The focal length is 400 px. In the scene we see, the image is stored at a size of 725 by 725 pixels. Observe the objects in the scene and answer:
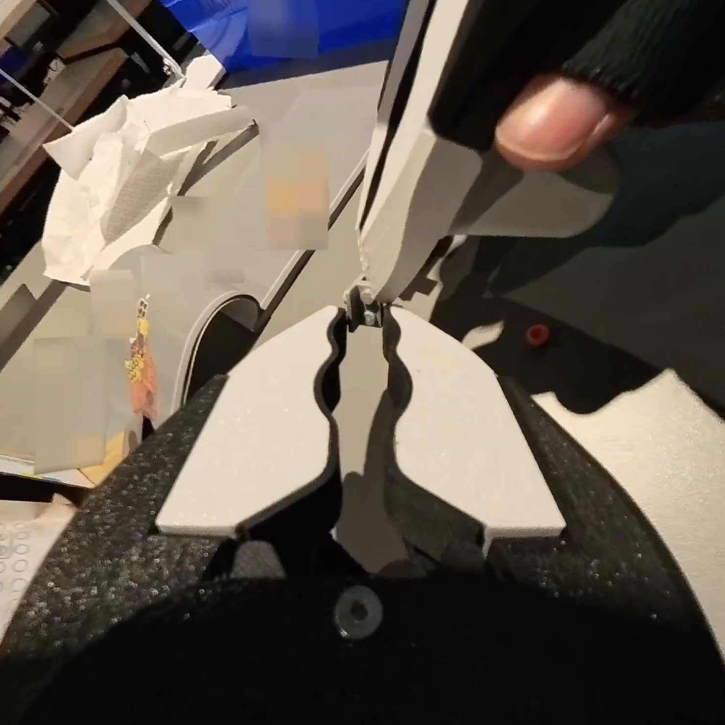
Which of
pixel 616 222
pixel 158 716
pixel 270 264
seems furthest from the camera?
pixel 270 264

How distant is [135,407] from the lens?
250 mm

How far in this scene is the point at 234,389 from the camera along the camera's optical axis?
91 mm

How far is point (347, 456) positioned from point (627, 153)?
179mm

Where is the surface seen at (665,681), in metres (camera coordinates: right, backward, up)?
(0.036, -0.048, -0.038)

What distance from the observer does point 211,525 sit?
0.210 feet

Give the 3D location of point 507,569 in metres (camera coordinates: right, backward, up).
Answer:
(0.021, -0.059, -0.030)

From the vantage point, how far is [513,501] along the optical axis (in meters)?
0.068

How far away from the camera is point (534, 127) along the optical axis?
73mm

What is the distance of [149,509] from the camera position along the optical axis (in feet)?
0.217

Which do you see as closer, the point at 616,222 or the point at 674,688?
the point at 674,688

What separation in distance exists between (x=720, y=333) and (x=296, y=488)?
143 millimetres

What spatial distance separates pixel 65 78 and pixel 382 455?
7.243 ft

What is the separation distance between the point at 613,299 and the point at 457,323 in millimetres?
59

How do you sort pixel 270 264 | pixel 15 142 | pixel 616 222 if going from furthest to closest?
pixel 15 142, pixel 270 264, pixel 616 222

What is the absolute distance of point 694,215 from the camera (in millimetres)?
144

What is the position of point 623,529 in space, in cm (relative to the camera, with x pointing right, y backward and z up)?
(4.1, -6.4, -2.6)

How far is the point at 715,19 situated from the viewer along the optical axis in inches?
2.41

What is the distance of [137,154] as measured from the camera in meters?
0.333

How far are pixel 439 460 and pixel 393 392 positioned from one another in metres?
0.032

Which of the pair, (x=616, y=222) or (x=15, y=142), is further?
(x=15, y=142)

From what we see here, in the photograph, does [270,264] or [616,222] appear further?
[270,264]

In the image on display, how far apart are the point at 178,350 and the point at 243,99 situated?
0.313 m
